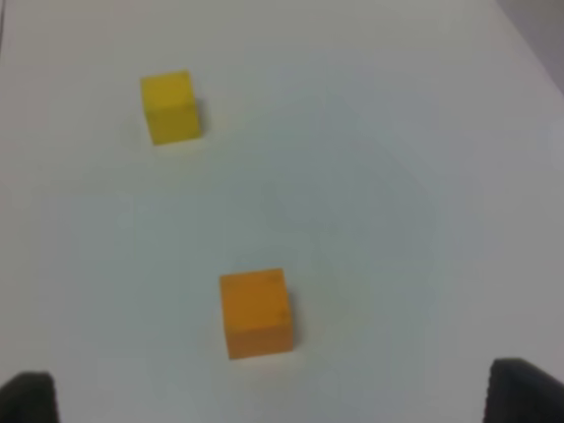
If the wrist camera were rolled a full turn about its viewing axis before the shot, which side of the yellow cube at (170, 107) would the orange cube at (256, 312) appear on, right or left?
Options: right | left
right
If the yellow cube at (170, 107) were pushed toward the left edge of the photo, would it get horizontally farther from the orange cube at (256, 312)?
Options: yes | no
yes
